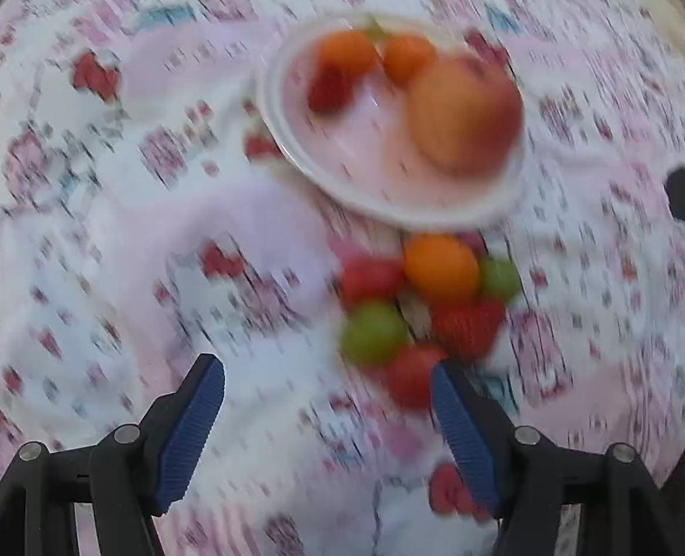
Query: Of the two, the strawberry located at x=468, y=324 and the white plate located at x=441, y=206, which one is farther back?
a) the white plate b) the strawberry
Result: a
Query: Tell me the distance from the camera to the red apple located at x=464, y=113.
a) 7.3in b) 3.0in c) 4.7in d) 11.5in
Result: a
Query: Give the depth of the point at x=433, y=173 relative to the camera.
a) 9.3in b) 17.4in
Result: a
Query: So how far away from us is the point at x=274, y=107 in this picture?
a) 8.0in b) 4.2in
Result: a
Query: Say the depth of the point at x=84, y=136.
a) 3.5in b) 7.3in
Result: b
